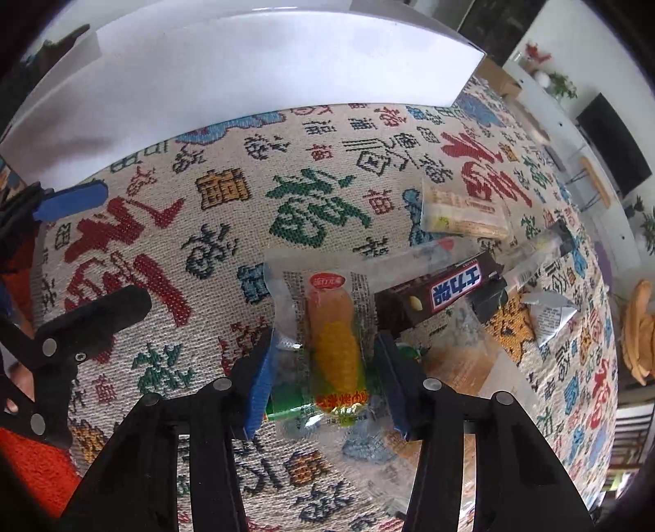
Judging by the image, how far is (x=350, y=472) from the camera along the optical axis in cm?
11.7

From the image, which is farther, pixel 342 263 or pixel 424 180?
pixel 424 180

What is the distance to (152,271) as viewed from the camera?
0.14 meters

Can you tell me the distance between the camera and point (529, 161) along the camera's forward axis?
10.48 inches

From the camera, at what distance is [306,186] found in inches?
6.82

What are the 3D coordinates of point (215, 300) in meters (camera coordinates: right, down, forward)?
(-0.063, 0.018, 0.138)

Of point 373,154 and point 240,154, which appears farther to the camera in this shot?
point 373,154

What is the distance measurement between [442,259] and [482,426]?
4.45 inches

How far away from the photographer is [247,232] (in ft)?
0.51

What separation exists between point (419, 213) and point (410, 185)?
1.05 inches

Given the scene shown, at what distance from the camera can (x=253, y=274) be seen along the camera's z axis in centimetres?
14.7

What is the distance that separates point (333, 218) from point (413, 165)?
0.325 feet

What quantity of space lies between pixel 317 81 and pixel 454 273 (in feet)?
0.63

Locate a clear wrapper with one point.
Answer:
(334, 348)

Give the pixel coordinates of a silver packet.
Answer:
(550, 312)

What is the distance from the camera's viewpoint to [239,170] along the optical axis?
16.9cm

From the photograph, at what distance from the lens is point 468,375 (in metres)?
0.10

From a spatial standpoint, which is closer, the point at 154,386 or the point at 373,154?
the point at 154,386

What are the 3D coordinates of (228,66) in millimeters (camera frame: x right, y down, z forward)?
(-70, -150, 130)

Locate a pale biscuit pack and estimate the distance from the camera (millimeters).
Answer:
(462, 213), 172 millimeters
